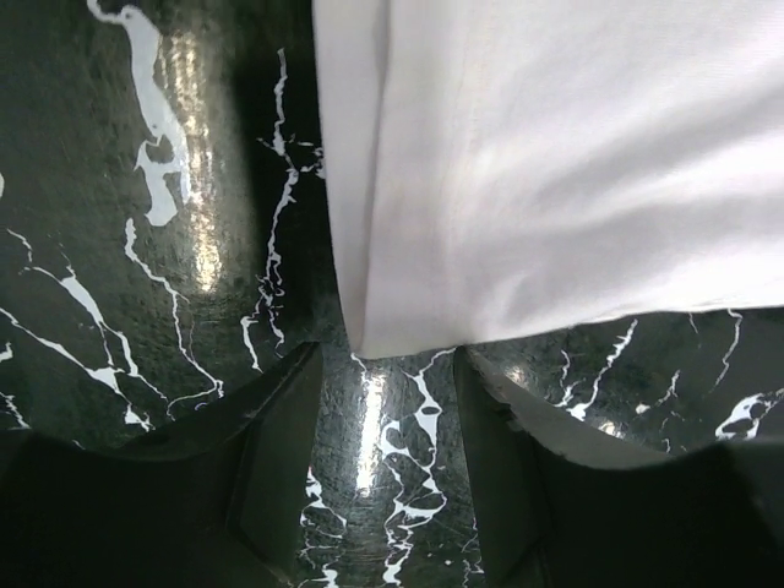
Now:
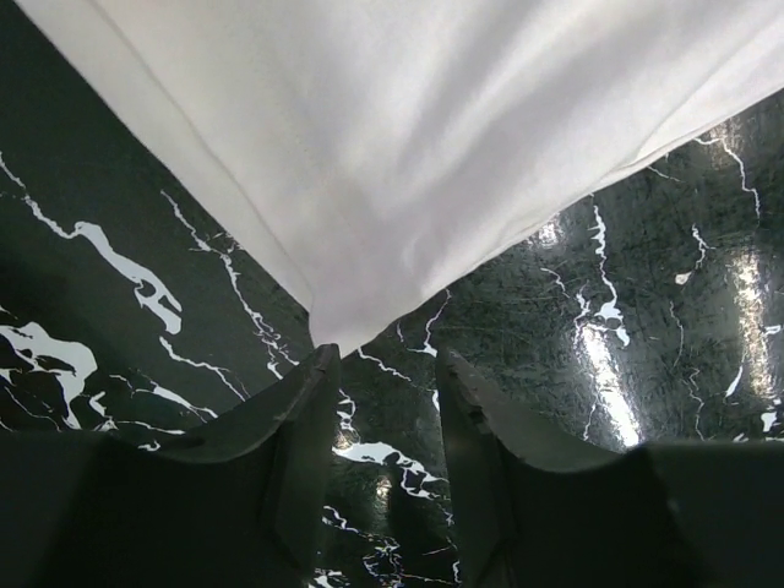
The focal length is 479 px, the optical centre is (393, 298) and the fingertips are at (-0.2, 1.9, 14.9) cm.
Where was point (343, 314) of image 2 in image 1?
[413, 314]
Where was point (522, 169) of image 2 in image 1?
[661, 267]
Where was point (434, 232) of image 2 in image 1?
[546, 278]
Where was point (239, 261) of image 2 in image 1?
[306, 186]
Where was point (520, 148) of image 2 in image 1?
[666, 247]
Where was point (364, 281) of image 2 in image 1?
[449, 288]
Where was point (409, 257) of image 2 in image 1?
[508, 290]
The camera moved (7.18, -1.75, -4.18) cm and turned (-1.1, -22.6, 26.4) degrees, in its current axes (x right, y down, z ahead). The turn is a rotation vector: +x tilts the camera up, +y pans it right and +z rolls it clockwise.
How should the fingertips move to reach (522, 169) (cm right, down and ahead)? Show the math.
Same point in image 1: (661, 267)
Lens distortion: small
Without the rotation = (661, 267) rotated by (1.1, 22.6, -26.4) degrees = (924, 29)
Parallax in x = 924 − 522 = 402 px
Pixels from centre = 924 − 393 = 531 px
Depth = (focal length × move right − pixels from centre × move ahead) ÷ parallax = (479 × 7.18 − 531 × (-4.18)) ÷ 402 = (3439.22 − (-2219.58)) ÷ 402 = 5658.8 ÷ 402 = 14.1 cm
Right of the camera = (x − centre x) × depth ÷ focal length = (522 − 393) × 14.1 ÷ 479 = 3.8 cm
Down from the camera = (y − centre y) × depth ÷ focal length = (169 − 298) × 14.1 ÷ 479 = -3.8 cm
Offset = (right, down, depth) − fingertips = (3.8, -3.8, 14.1) − (-0.2, 1.9, 14.9) = (4.0, -5.7, -0.8) cm
Would the fingertips close on that exact spot? no
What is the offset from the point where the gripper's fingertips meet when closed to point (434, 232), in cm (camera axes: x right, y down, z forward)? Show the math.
Same point in image 1: (546, 278)
Lens distortion: small
Without the rotation = (546, 278) rotated by (1.1, 22.6, -26.4) degrees = (755, 131)
Parallax in x = 755 − 434 = 321 px
Pixels from centre = 755 − 393 = 362 px
Depth = (focal length × move right − pixels from centre × move ahead) ÷ parallax = (479 × 7.18 − 362 × (-4.18)) ÷ 321 = (3439.22 − (-1513.16)) ÷ 321 = 4952.38 ÷ 321 = 15.4 cm
Right of the camera = (x − centre x) × depth ÷ focal length = (434 − 393) × 15.4 ÷ 479 = 1.3 cm
Down from the camera = (y − centre y) × depth ÷ focal length = (232 − 298) × 15.4 ÷ 479 = -2.1 cm
Offset = (right, down, depth) − fingertips = (1.3, -2.1, 15.4) − (-0.2, 1.9, 14.9) = (1.5, -4.0, 0.5) cm
Would the fingertips close on that exact spot? no
